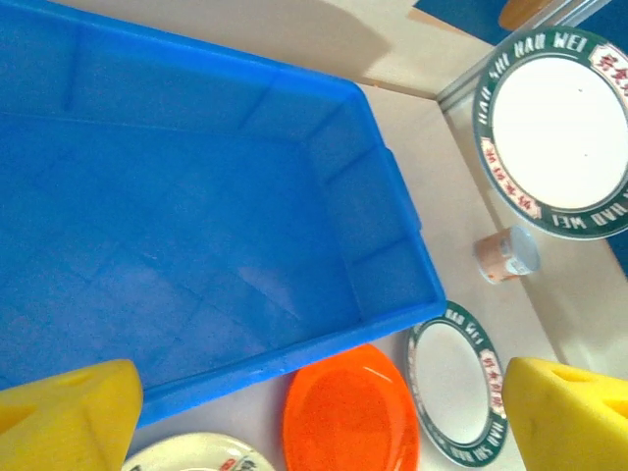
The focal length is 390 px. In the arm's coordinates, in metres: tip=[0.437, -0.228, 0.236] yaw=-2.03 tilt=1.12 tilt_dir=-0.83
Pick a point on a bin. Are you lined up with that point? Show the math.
Bin: pixel (392, 196)
Where the gripper would land if lowered vertically: (167, 420)
Error right in the picture ~ 0.173 m
Error up in the picture ~ 0.199 m
Picture right, in the arm's axes = (cos(yaw), sin(yaw)) = (cos(-2.03), sin(-2.03)) = (-0.443, -0.896)
Picture up, in the arm's axes = (-sin(yaw), cos(yaw)) = (0.896, -0.443)
Move = error right * picture right + error up * picture up = 0.173 * (-0.443, -0.896) + 0.199 * (0.896, -0.443) = (0.102, -0.243) m
Target = tip + move = (0.437, -0.228) + (0.102, -0.243) = (0.539, -0.471) m
Length of the move = sqrt(0.102**2 + (-0.243)**2) = 0.264 m
Lined up (within 0.02 m)? 0.264 >= 0.02, so no
